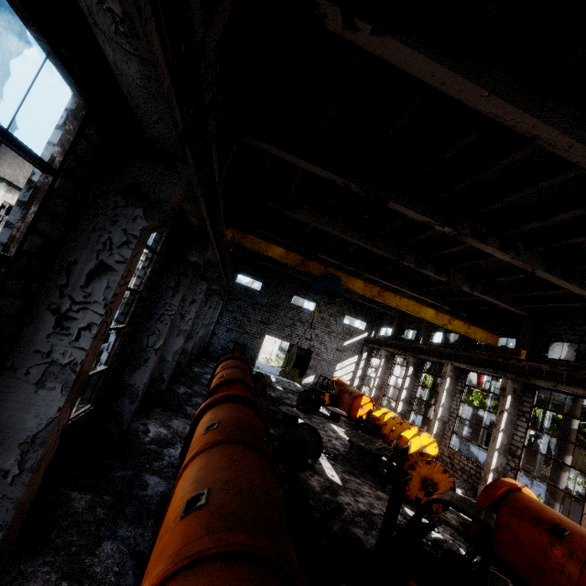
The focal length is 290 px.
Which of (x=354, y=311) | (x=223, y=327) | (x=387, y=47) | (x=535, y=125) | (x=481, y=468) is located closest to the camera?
(x=387, y=47)

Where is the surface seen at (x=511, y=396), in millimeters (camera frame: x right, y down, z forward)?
(11552, 5449, 15500)

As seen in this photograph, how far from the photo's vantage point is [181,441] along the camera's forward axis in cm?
999

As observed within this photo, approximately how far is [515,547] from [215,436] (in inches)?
420

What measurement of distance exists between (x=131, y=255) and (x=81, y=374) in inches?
67.9

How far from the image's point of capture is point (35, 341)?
375cm

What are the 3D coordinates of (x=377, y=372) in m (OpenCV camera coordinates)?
(8.27, 7.73, 28.61)

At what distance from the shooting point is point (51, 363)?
377 centimetres

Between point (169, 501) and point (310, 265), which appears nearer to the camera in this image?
point (169, 501)

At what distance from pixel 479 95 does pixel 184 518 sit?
8.70 meters

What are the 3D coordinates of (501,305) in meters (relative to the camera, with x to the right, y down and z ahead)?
(11.51, 0.68, 16.19)

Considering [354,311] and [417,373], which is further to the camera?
[354,311]

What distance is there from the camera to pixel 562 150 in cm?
606

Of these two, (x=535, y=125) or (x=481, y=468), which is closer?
(x=535, y=125)

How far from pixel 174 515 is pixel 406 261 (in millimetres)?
13870

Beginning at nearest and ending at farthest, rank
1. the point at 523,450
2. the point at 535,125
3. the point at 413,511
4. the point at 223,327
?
the point at 535,125, the point at 413,511, the point at 523,450, the point at 223,327

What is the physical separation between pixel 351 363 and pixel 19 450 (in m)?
31.5

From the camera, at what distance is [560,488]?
499 inches

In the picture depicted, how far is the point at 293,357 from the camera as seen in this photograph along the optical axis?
14.5m

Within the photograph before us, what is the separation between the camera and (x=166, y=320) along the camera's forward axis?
8375mm

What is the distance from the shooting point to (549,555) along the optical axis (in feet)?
28.3

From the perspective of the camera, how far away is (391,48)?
5.31 meters

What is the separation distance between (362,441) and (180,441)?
6.08 metres
